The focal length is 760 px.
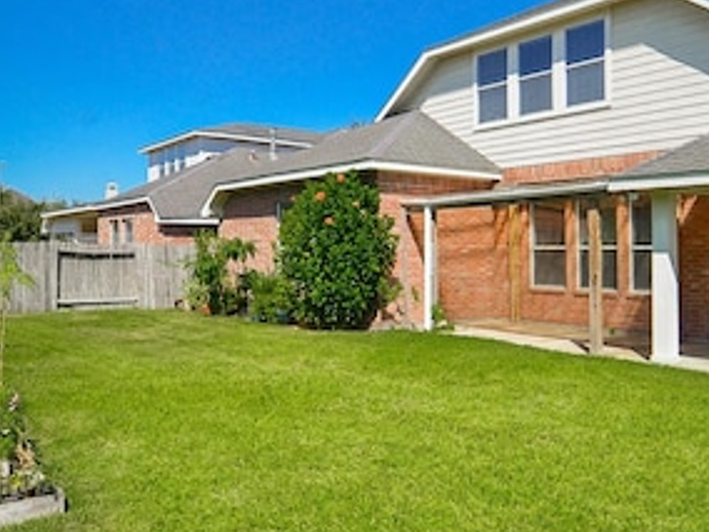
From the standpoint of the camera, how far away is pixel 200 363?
10.8 metres

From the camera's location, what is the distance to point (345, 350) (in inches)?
459

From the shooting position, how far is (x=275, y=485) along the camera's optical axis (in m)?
5.50

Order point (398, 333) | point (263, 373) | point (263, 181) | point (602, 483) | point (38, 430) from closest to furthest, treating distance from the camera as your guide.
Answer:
point (602, 483) < point (38, 430) < point (263, 373) < point (398, 333) < point (263, 181)

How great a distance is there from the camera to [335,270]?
13807mm

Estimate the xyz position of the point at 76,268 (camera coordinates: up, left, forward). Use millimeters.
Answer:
(-55, 7090, 19947)

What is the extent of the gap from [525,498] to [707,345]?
766cm

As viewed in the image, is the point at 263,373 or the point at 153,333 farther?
the point at 153,333

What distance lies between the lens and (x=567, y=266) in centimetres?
1401

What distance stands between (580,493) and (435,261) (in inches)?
377

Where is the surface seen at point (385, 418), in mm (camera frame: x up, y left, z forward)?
(-1474, -315, 7413)

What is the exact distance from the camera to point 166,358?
11291mm

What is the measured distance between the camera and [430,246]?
46.0 ft

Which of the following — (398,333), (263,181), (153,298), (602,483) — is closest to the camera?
(602,483)

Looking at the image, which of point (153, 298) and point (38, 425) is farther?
point (153, 298)

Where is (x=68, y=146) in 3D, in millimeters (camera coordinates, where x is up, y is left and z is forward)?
(5223, 12353, 33751)

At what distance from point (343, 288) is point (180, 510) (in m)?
8.78

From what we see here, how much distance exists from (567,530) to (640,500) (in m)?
0.77

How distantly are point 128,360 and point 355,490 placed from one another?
6.54 meters

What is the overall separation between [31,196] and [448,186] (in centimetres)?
4562

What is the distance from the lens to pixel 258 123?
4042cm

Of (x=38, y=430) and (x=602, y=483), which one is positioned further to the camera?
(x=38, y=430)

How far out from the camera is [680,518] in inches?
186
